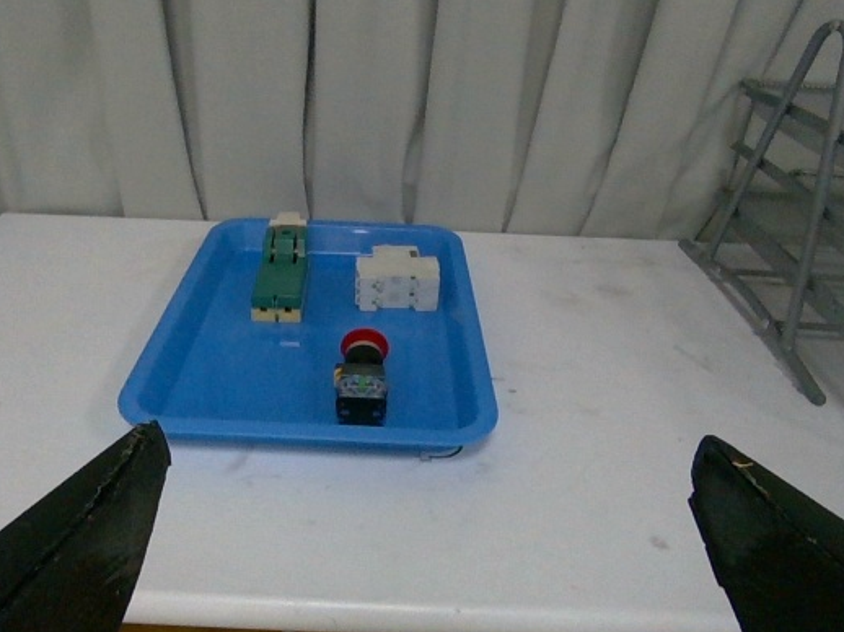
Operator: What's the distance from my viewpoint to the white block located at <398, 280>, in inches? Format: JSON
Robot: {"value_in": 23.3}
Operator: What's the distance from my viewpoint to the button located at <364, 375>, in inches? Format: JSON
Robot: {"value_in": 18.7}
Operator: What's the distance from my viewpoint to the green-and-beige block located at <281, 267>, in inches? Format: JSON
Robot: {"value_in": 24.0}
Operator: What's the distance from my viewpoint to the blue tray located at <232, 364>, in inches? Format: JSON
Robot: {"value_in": 21.1}
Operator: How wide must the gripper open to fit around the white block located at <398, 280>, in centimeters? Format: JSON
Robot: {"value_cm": 7.5}
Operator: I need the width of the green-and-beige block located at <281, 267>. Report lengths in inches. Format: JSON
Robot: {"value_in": 1.8}
